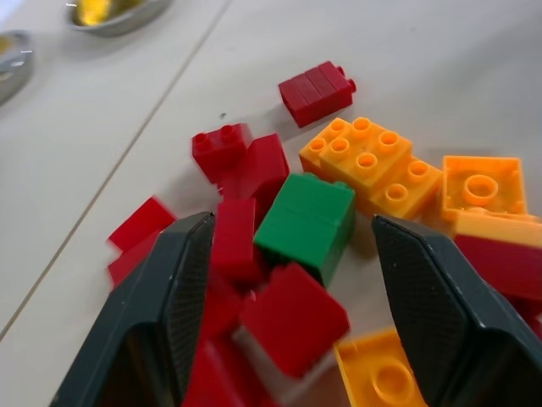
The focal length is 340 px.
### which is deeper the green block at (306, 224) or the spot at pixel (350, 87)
Looks like the spot at pixel (350, 87).

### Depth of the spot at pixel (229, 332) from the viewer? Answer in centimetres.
About 14.6 centimetres from the camera.

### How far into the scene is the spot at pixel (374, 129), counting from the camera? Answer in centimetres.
I'd estimate 17.3 centimetres.

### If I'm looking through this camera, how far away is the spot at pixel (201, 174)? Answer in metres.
0.227 metres.

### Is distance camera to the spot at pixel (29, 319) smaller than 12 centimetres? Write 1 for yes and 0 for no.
0

